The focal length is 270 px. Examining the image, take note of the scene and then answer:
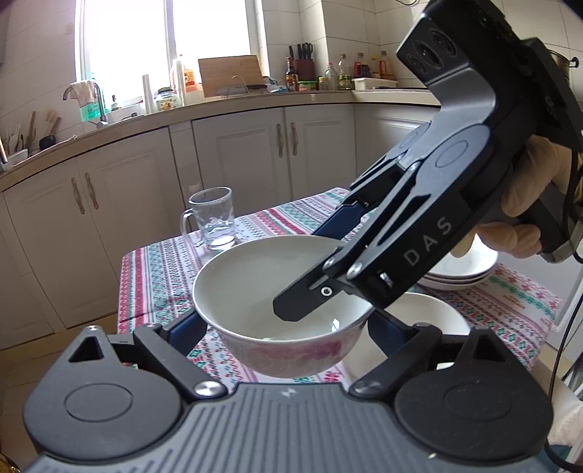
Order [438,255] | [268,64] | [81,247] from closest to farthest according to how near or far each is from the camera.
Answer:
1. [438,255]
2. [81,247]
3. [268,64]

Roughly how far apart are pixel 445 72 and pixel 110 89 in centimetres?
160.7

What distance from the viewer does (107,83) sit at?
1.03 m

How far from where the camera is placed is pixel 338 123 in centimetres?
116.4

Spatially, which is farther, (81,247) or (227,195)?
(81,247)

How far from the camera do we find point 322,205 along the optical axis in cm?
62.4

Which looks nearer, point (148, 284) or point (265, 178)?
point (148, 284)

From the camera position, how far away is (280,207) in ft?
2.10

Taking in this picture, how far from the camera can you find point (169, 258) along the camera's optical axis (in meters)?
0.49

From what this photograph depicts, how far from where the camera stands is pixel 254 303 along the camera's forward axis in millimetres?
181

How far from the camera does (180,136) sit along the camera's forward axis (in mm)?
889

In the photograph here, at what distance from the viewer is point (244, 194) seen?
3.646 ft

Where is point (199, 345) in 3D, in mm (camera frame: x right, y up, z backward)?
(-107, -120, -299)

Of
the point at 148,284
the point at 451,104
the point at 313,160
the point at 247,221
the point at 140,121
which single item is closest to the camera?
the point at 451,104

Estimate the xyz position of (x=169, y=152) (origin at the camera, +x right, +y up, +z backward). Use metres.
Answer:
(-0.438, 0.342, -0.897)

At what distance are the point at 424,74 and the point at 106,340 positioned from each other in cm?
19.0

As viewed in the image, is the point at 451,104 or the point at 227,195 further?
the point at 227,195

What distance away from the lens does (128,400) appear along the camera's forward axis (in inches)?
1.85

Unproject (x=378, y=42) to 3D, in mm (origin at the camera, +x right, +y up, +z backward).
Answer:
(569, 1287, -1299)

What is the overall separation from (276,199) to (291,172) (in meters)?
0.14

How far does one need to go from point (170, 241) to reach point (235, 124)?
2.056 feet

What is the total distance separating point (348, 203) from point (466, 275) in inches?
8.11

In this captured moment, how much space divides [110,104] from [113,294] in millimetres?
1005
